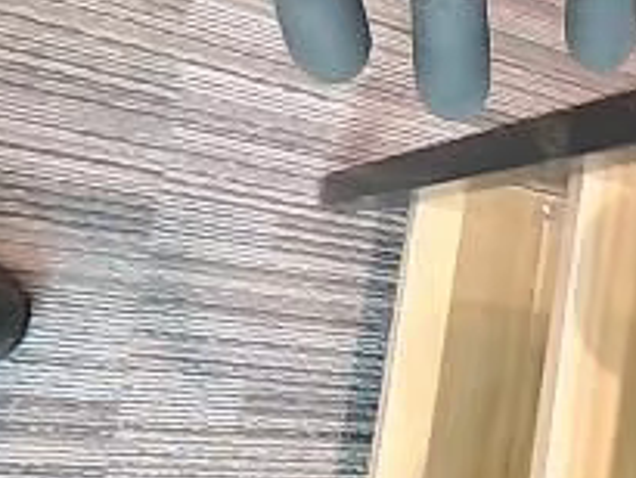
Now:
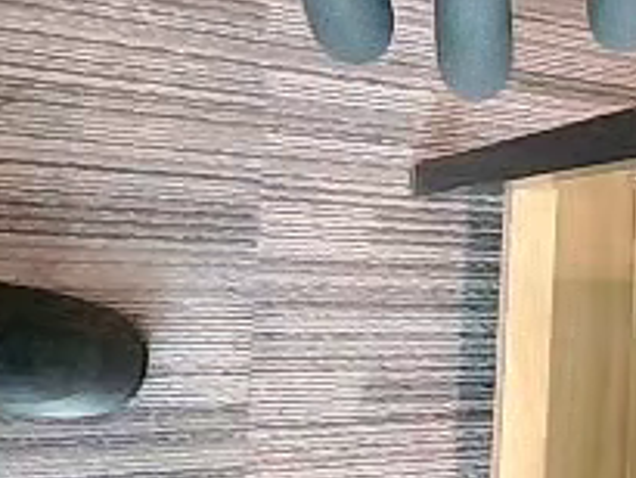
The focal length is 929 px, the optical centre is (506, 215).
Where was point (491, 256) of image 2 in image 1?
[393, 274]
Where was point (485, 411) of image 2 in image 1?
[370, 433]
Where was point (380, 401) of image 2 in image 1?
[261, 413]
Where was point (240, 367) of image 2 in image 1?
[116, 362]
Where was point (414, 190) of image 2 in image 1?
[321, 201]
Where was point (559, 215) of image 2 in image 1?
[463, 234]
